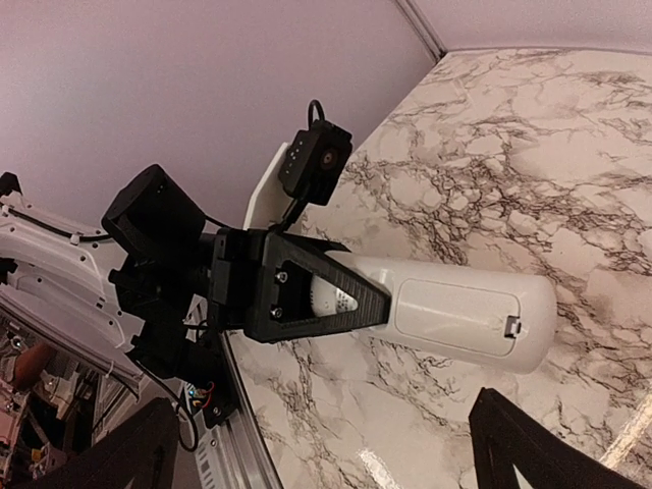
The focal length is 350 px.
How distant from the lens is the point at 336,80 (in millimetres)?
653

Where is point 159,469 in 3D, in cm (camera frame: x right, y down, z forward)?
(-4.5, 6.4, 7.8)

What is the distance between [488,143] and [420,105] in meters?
0.21

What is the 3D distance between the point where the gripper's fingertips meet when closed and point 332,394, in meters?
0.28

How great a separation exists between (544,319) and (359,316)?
0.09m

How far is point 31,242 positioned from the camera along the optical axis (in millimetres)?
268

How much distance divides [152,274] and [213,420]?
0.879ft

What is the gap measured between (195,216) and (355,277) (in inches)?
5.49

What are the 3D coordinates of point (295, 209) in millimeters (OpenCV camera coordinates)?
(-15, -22, 237)

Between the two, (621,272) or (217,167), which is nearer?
(621,272)

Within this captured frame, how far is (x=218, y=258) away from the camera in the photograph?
20.8cm

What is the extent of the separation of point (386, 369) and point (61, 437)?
3.62 meters

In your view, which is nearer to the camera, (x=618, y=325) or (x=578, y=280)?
(x=618, y=325)

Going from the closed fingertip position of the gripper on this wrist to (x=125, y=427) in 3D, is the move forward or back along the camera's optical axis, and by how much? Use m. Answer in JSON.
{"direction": "back", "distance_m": 0.024}

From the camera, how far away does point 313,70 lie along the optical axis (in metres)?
0.63

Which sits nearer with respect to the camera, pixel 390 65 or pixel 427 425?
pixel 427 425

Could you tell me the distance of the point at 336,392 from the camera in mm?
348

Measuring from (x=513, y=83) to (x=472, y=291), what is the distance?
1.514 feet

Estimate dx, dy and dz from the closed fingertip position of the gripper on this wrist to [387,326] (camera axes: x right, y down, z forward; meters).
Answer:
(0.033, -0.008, 0.080)

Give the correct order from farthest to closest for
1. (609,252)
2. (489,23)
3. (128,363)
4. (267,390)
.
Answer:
1. (128,363)
2. (489,23)
3. (267,390)
4. (609,252)

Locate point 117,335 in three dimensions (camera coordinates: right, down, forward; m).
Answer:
(-0.260, 0.121, 0.394)

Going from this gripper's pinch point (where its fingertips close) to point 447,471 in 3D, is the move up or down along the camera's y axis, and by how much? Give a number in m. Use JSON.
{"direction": "down", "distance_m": 0.131}

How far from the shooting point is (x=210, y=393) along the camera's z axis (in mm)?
464

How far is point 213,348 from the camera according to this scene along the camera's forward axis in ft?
1.75

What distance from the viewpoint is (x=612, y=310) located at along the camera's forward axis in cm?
20.6

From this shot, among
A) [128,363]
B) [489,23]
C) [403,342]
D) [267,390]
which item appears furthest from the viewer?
[128,363]

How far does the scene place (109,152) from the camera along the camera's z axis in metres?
0.53
